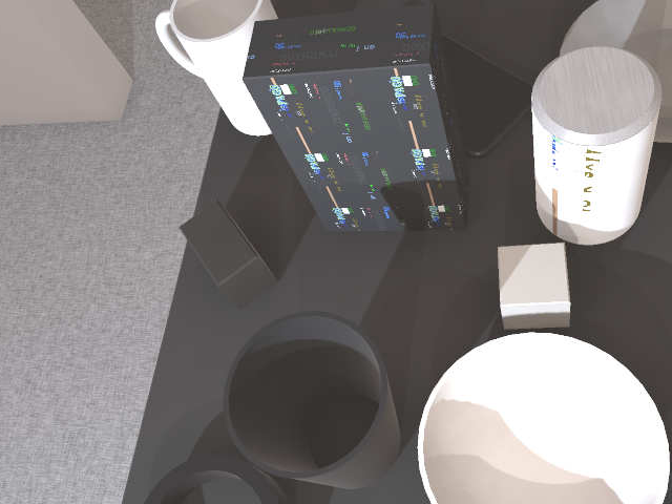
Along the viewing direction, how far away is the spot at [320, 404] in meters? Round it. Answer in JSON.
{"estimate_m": 0.48}
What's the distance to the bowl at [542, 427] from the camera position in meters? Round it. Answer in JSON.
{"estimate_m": 0.44}
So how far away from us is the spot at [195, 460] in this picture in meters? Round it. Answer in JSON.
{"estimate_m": 0.47}
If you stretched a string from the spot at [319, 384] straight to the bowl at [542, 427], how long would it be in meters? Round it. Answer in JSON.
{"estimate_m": 0.13}
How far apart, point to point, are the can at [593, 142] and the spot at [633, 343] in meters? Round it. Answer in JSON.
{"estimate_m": 0.14}
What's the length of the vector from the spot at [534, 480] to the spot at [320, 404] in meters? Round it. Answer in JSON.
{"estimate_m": 0.14}
